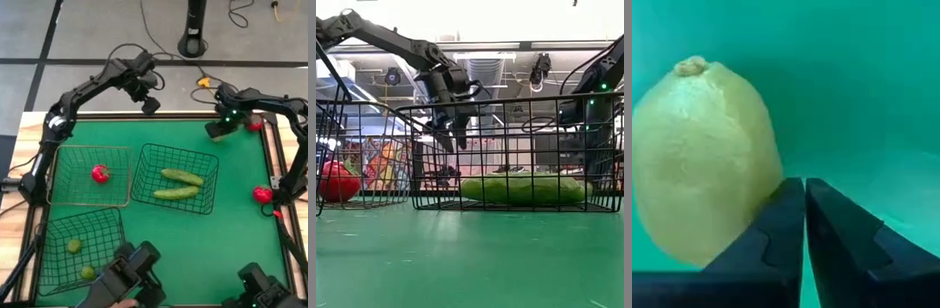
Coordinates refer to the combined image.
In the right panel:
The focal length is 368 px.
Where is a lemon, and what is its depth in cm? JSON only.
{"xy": [703, 160], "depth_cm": 10.3}
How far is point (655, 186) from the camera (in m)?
0.108
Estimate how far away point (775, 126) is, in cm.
13.9
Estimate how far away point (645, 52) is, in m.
0.140
